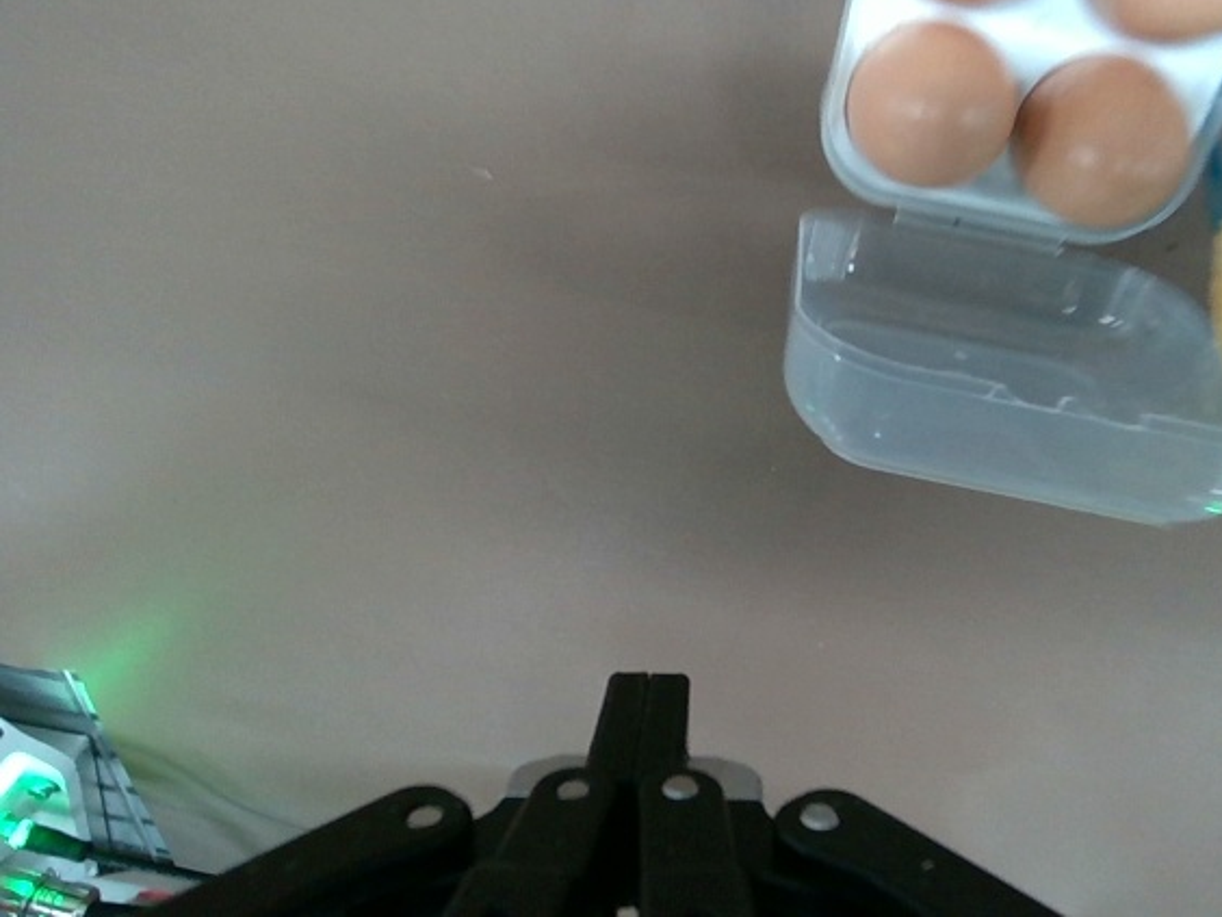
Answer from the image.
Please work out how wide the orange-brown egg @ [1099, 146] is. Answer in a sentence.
The orange-brown egg @ [1099, 146] is roughly 4.3 cm across.
